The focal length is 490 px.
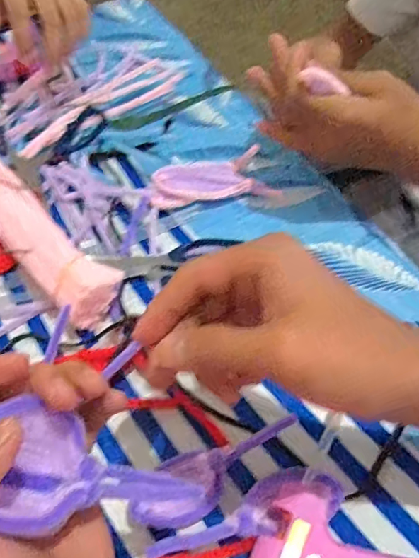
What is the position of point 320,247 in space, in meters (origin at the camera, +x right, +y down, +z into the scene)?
(0.099, -0.028, 0.440)

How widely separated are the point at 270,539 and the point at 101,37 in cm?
67.5

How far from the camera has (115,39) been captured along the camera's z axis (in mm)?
699

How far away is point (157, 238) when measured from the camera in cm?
46.8

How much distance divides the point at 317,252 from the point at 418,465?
19.1 centimetres

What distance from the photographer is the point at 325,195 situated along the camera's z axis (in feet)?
1.591

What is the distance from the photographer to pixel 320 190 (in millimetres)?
488

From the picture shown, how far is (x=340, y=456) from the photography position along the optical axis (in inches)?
12.64

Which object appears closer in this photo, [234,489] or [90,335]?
[234,489]

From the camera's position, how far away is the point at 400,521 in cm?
29.6

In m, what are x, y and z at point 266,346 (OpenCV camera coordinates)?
(0.025, 0.029, 0.210)

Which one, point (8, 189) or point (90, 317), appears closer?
point (90, 317)

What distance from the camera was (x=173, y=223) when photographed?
479 millimetres

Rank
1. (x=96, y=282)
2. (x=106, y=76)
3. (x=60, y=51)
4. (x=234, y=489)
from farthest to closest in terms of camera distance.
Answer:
(x=106, y=76) > (x=60, y=51) > (x=96, y=282) > (x=234, y=489)

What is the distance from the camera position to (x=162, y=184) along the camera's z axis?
0.483 m

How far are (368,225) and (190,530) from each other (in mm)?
301

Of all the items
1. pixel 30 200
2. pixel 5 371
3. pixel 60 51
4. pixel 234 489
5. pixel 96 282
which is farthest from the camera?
pixel 60 51

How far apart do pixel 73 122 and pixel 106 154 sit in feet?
0.224

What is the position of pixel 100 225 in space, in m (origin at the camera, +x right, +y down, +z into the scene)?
(-0.103, -0.050, 0.466)

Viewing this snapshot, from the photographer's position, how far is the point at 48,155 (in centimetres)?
53.8

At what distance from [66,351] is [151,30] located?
1.671 feet

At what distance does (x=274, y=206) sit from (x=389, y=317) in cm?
26.2

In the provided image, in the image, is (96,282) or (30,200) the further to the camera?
(30,200)
